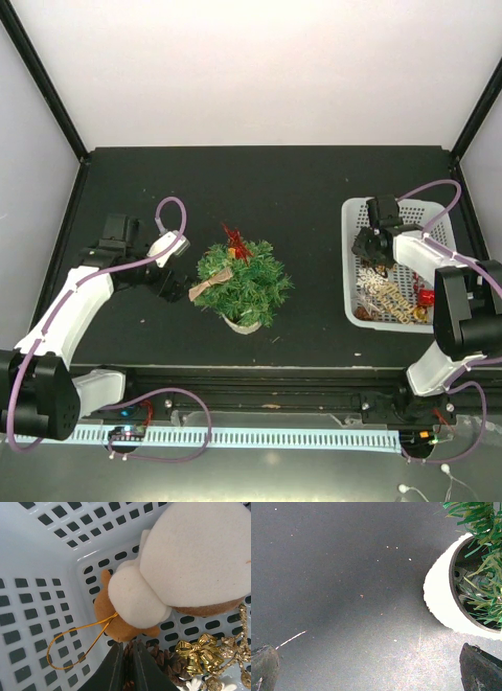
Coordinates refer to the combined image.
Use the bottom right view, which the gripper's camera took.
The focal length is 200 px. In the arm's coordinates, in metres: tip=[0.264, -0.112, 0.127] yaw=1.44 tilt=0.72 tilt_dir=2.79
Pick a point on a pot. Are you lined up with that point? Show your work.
Pot: at (443, 592)
Where the gripper would land if lowered straight down: (350, 646)
Error right in the picture ≈ 0.083 m
Error up in the picture ≈ 0.051 m
Picture right, in the arm's axes = (cos(yaw), sin(yaw)) = (cos(1.44), sin(1.44)) = (0.130, 0.991)
Picture up, in the arm's axes = (-sin(yaw), cos(yaw)) = (-0.991, 0.130)
Move = error right * picture right + error up * picture up = 0.083 * (0.130, 0.991) + 0.051 * (-0.991, 0.130) = (-0.040, 0.089) m
New position = tip + move = (0.264, -0.112) + (-0.040, 0.089) = (0.224, -0.023) m
Length of the move = sqrt((-0.040)^2 + 0.089^2) = 0.098 m
Lined up (within 0.02 m)? 0.098 >= 0.02, so no
